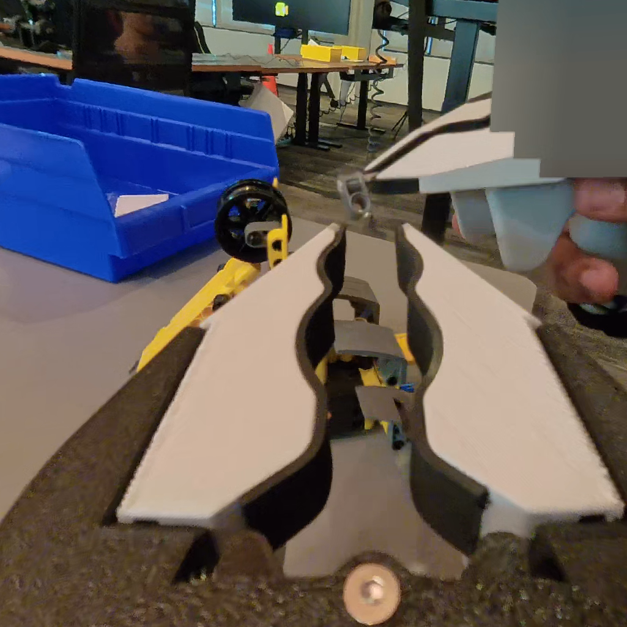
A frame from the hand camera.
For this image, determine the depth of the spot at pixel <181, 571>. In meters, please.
Around 0.063 m.
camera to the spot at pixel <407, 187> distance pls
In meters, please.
Around 0.165 m.
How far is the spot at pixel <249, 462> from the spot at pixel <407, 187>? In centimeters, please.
Around 12.0 cm.
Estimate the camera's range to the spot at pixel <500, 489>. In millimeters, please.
Around 65 mm.
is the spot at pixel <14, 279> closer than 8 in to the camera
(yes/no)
No.
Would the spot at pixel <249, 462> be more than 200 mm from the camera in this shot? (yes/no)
No.
